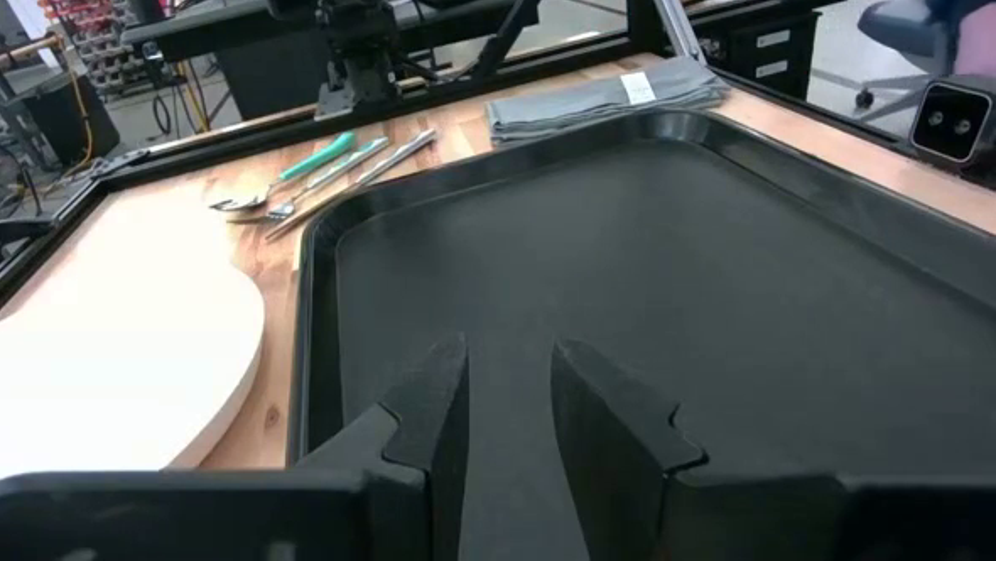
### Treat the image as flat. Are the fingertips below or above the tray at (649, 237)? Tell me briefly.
In the image, the fingertips are below the tray at (649, 237).

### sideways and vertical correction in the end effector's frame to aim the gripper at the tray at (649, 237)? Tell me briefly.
You'd move 12.5 cm to the right and 6.2 cm down.

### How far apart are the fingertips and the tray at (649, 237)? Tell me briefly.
approx 31.4 cm

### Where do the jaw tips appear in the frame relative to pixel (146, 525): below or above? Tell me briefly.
In the frame, the jaw tips are above pixel (146, 525).

